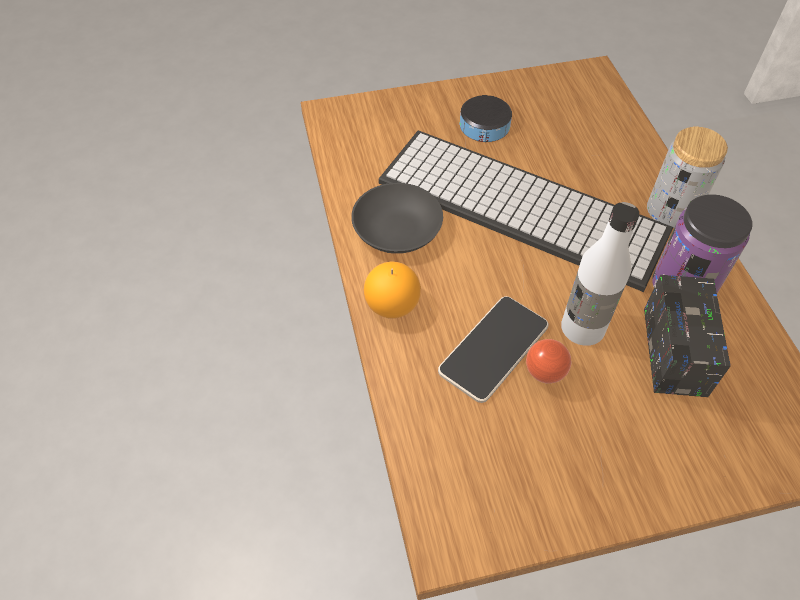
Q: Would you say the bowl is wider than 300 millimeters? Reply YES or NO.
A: NO.
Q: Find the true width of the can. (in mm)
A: Approximately 83 millimeters.
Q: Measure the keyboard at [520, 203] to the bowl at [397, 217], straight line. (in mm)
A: Approximately 189 millimeters.
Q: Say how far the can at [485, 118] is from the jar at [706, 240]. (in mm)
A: Approximately 438 millimeters.
